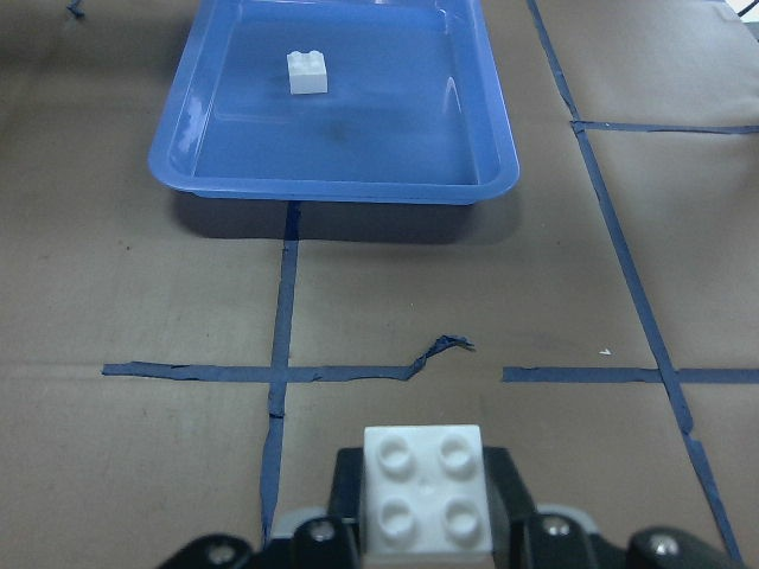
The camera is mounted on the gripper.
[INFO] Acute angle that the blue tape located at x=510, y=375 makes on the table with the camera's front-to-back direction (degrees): 84 deg
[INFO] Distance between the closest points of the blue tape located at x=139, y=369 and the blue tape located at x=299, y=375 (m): 0.010 m
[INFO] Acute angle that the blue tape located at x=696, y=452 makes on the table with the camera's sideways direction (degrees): 87 deg
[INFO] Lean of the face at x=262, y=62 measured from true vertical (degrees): 89 deg
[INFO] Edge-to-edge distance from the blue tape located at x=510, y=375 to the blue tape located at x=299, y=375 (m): 0.022 m
